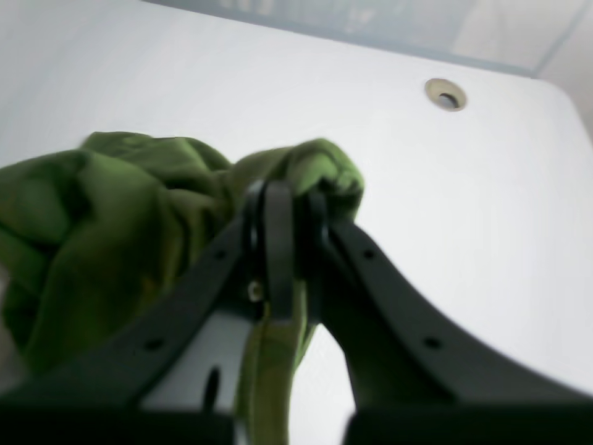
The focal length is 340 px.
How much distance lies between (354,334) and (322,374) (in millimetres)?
242

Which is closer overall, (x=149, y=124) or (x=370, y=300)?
(x=370, y=300)

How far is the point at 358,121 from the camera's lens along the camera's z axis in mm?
445

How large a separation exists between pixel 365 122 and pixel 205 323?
1.391ft

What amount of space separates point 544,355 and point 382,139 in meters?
0.295

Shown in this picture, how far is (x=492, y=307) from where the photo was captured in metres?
0.356

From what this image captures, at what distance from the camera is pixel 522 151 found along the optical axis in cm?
47.3

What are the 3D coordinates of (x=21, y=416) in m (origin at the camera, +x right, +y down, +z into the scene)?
(-0.031, 0.022, 0.037)

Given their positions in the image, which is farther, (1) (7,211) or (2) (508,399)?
(1) (7,211)

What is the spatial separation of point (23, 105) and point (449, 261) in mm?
494

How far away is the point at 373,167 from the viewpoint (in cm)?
41.3

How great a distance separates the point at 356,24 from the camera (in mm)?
565

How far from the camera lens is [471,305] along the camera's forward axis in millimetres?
352

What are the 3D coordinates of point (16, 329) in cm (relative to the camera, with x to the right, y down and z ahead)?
(-21.1, 8.1, 25.3)

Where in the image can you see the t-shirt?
[102, 210]

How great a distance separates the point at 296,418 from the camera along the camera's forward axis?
0.904 feet

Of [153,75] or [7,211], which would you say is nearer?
[7,211]

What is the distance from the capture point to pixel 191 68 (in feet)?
1.431
